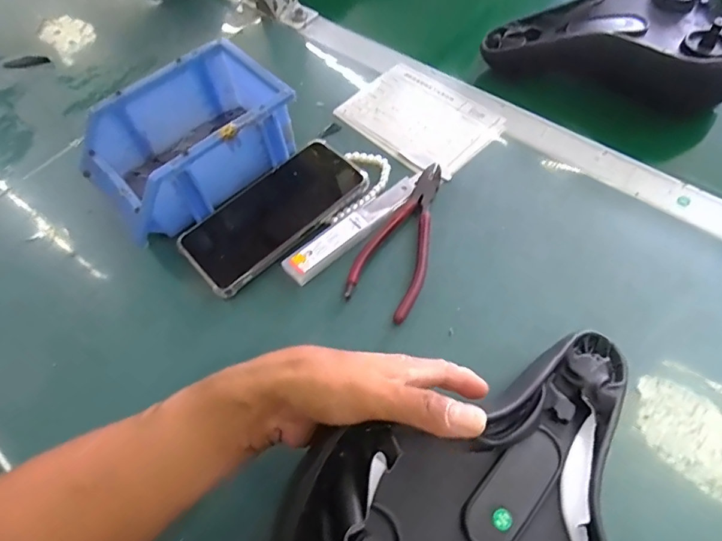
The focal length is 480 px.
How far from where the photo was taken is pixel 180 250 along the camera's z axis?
1.366 ft

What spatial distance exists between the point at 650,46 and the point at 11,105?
0.712 meters

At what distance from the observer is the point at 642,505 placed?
1.002 ft

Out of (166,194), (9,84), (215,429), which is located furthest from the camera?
(9,84)

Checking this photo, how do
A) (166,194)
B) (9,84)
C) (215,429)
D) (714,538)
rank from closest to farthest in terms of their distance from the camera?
(215,429), (714,538), (166,194), (9,84)

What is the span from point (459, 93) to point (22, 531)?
499mm

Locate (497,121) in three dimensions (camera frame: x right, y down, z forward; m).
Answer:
(0.139, -0.151, 0.487)

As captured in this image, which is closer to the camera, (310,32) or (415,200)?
(415,200)

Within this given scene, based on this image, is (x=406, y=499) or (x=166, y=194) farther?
(x=166, y=194)

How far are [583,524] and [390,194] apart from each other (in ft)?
0.955

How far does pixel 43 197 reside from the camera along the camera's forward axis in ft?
1.580

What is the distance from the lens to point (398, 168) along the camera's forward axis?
18.04 inches

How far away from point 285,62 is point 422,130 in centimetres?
23.7

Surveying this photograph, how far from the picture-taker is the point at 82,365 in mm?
422

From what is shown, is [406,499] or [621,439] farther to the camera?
[621,439]

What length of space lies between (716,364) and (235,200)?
0.411m

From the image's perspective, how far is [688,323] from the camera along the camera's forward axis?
0.370 m

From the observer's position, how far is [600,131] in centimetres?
56.5

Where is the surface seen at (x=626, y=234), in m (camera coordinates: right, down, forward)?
(0.224, -0.031, 0.405)

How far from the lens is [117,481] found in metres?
0.246

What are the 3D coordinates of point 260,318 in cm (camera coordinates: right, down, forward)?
(-8.3, 4.0, 39.9)

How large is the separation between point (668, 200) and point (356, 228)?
27.6 cm

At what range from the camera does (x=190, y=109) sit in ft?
1.593
